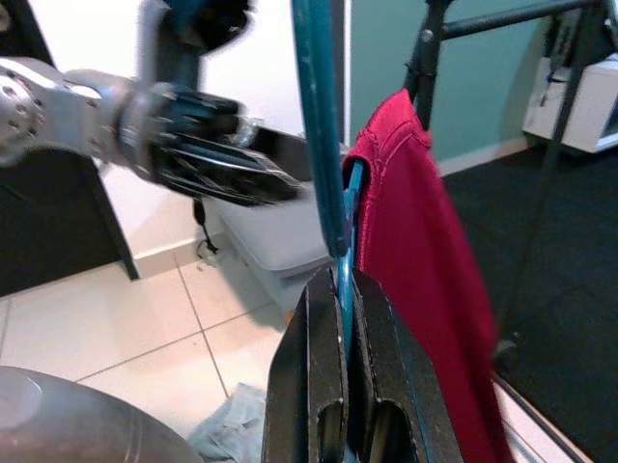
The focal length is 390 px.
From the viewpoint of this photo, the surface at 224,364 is 1.029 m away.
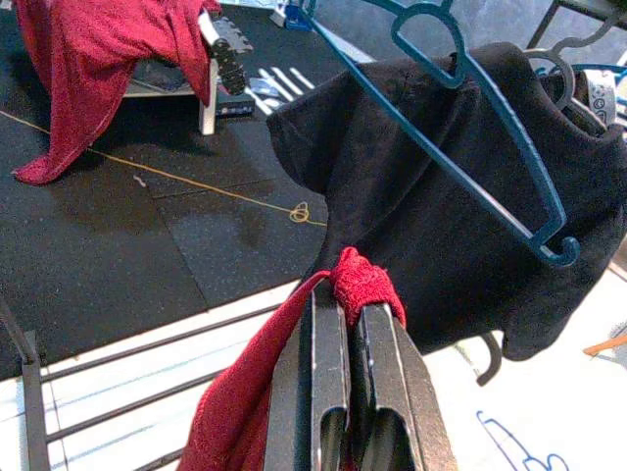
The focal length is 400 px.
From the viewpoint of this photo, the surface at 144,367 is 0.876 m away.
